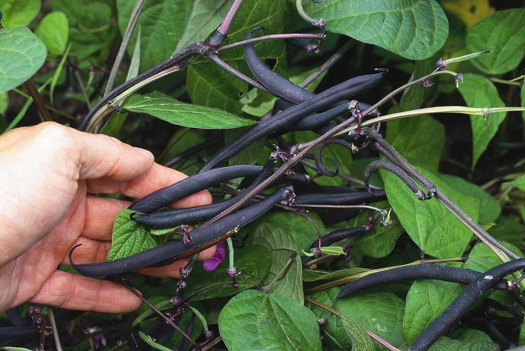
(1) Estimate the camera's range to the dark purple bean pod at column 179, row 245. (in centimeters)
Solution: From where the picture was taken, the dark purple bean pod at column 179, row 245 is about 37.2 centimeters away.
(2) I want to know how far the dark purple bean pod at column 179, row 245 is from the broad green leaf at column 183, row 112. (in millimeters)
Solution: The dark purple bean pod at column 179, row 245 and the broad green leaf at column 183, row 112 are 80 millimeters apart.
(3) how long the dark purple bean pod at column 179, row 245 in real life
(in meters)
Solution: The length of the dark purple bean pod at column 179, row 245 is about 0.137 meters.
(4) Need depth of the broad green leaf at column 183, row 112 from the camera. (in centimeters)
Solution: From the lens, the broad green leaf at column 183, row 112 is about 38.0 centimeters away.
